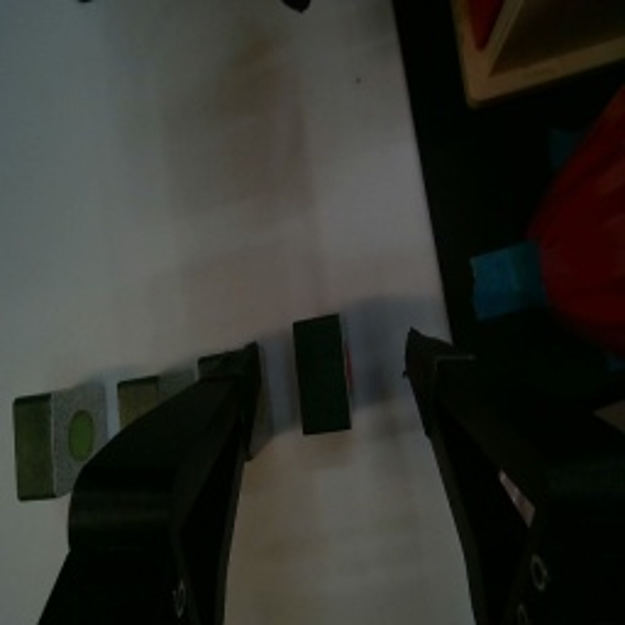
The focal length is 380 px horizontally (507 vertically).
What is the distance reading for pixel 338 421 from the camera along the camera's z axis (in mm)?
176

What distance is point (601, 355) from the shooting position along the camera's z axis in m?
0.181

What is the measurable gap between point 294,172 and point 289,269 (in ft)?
0.128

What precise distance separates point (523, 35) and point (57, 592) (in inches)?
8.13

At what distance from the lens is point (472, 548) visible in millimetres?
102

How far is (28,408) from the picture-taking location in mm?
176

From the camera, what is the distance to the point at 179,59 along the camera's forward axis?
8.38 inches

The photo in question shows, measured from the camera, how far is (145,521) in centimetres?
7.0

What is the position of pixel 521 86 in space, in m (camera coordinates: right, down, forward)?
(0.099, -0.081, 0.181)

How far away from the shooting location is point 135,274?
0.211m

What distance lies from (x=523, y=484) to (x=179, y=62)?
8.79 inches

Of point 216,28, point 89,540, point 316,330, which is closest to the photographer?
point 89,540

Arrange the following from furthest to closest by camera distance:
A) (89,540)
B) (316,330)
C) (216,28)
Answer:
(216,28)
(316,330)
(89,540)

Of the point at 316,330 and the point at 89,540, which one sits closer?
the point at 89,540

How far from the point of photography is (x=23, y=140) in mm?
224

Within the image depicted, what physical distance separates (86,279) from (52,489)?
0.086 meters

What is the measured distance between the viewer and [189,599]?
0.261 ft

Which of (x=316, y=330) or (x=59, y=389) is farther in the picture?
(x=59, y=389)

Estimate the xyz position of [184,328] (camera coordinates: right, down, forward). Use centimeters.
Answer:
(-7.1, 0.6, 20.7)

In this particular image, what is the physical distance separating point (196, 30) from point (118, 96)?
0.174 feet

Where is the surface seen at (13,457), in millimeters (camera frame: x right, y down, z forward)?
(-174, 62, 218)

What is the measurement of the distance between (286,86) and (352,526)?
17.6cm

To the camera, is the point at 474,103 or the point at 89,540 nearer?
the point at 89,540
